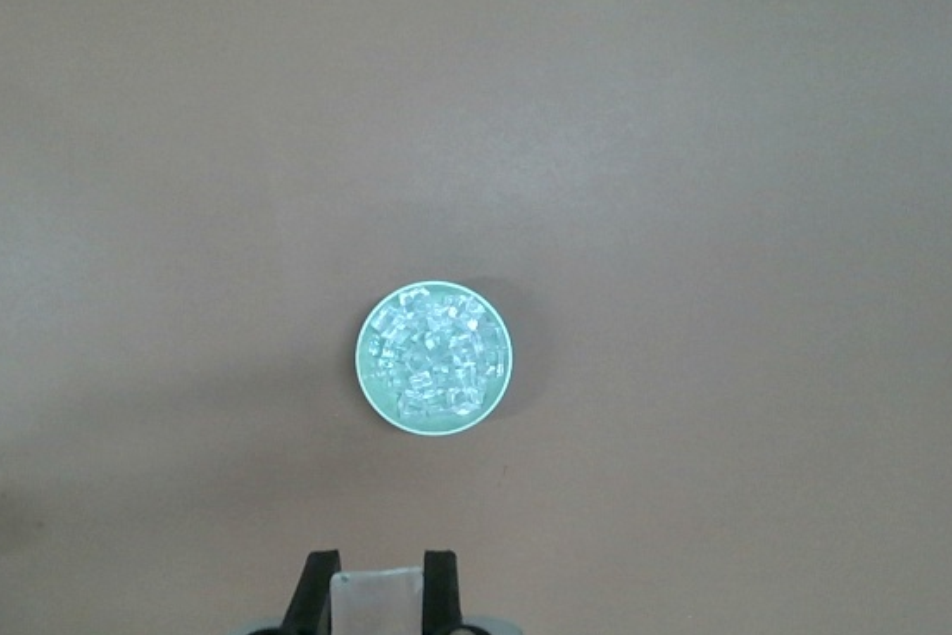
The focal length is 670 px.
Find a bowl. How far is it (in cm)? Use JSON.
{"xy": [435, 359], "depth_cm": 58.9}
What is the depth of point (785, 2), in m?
0.572
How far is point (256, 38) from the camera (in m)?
0.585
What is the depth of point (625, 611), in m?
0.659
